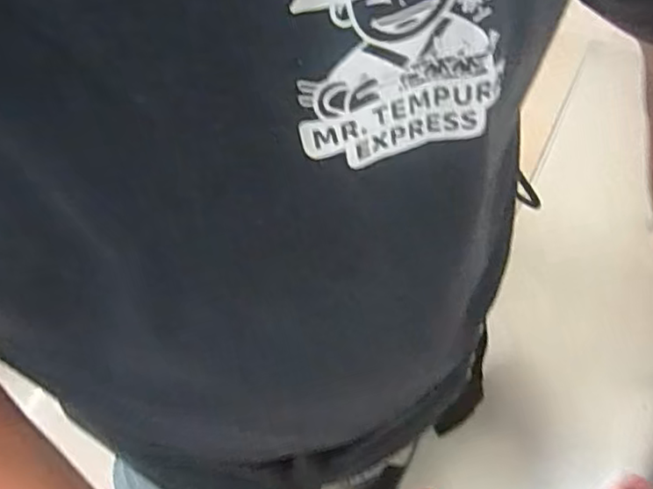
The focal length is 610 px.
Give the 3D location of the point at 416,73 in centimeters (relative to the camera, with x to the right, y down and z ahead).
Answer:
(3.1, -5.5, 20.1)

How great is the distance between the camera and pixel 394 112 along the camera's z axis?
0.209 meters

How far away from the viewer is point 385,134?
214 mm

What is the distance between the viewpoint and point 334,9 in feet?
0.587

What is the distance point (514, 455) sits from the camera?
0.758 m

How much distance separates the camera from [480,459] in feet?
2.599

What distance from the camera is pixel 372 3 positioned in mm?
180

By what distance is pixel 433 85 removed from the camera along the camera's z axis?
20.4 centimetres

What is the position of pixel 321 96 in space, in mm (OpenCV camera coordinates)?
(1, -45, 197)

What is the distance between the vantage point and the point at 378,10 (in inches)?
7.18

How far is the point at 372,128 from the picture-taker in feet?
0.689
